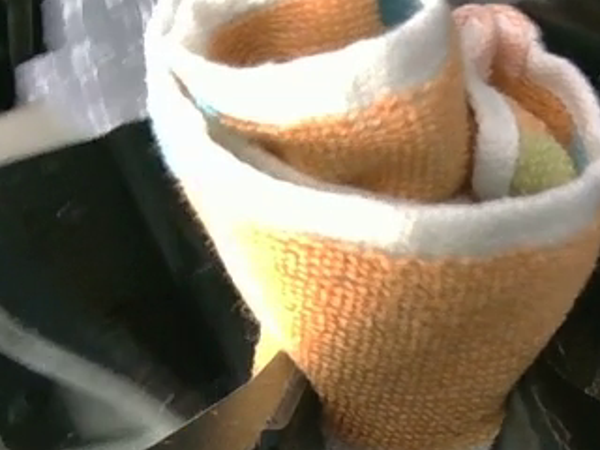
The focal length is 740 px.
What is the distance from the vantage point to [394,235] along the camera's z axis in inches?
3.26

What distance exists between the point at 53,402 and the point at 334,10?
0.453 ft

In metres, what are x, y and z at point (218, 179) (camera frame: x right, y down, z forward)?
(-0.009, -0.005, 0.090)

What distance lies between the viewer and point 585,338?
13.8cm

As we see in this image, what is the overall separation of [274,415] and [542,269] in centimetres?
3.9

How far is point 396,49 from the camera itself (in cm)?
8.7

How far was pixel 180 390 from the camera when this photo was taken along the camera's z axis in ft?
0.579

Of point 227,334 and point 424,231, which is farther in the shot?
point 227,334

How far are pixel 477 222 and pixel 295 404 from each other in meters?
0.038

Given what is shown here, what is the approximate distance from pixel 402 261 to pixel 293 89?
24mm

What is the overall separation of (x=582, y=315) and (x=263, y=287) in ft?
0.235

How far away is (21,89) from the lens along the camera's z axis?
23.6 centimetres

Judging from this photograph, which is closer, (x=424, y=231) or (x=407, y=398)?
(x=424, y=231)

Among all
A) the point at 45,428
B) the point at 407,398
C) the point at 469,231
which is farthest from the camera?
the point at 45,428

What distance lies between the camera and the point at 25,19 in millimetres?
228

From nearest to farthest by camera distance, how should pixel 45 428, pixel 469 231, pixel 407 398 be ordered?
pixel 469 231 → pixel 407 398 → pixel 45 428

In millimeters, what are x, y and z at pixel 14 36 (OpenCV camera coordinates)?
(-81, -54, 228)

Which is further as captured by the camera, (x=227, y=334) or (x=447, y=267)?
(x=227, y=334)

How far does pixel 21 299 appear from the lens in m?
0.185

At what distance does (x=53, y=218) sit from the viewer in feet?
0.680

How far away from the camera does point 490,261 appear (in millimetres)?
83

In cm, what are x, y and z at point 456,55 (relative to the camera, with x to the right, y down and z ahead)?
(2.0, -2.2, 9.3)

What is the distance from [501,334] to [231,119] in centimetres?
4.4
